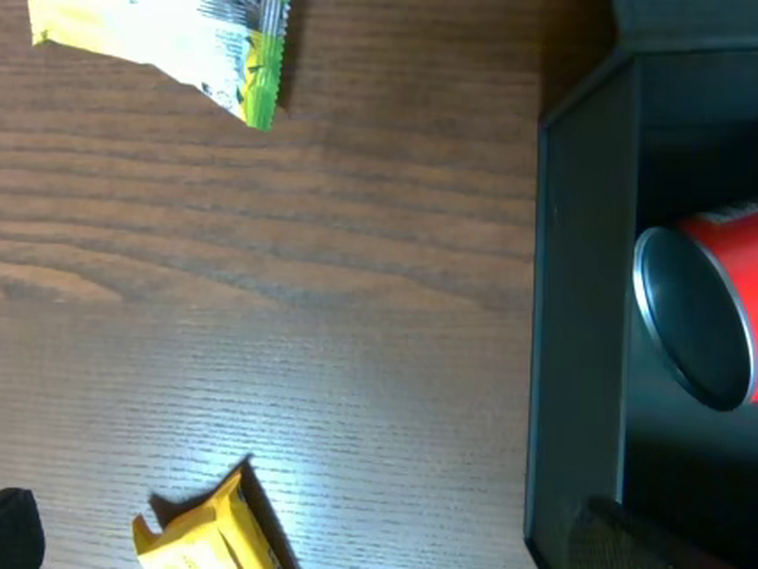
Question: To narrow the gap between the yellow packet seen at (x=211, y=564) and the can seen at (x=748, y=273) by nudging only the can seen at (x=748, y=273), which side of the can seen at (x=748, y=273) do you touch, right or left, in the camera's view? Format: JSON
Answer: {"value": "right"}

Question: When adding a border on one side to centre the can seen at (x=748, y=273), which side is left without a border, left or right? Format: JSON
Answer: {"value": "left"}

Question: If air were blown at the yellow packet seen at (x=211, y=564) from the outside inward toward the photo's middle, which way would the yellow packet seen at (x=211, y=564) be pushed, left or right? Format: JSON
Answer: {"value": "right"}

